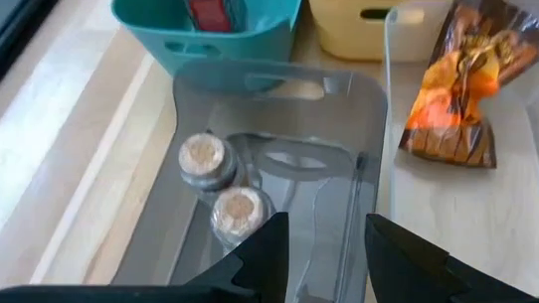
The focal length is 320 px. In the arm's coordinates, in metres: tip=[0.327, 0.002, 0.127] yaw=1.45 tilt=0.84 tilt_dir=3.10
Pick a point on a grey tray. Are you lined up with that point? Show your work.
Grey tray: at (360, 140)
Going straight down, the gripper lands at: (320, 287)
Error right in the image ≈ 0.037 m
Error up in the image ≈ 0.111 m
Image right, in the arm's axes = (cos(yaw), sin(yaw)) = (cos(1.45), sin(1.45)) = (0.121, 0.993)
Image up, in the arm's axes = (-sin(yaw), cos(yaw)) = (-0.993, 0.121)
Move = error right · image right + error up · image up = 0.037 · (0.121, 0.993) + 0.111 · (-0.993, 0.121) = (-0.106, 0.050) m
Target = tip + move = (0.327, 0.002) + (-0.106, 0.050) = (0.221, 0.052) m
Distance to move = √((-0.106)² + 0.050²) = 0.117 m
Lined up (within 0.02 m)? 0.117 ≥ 0.02, so no
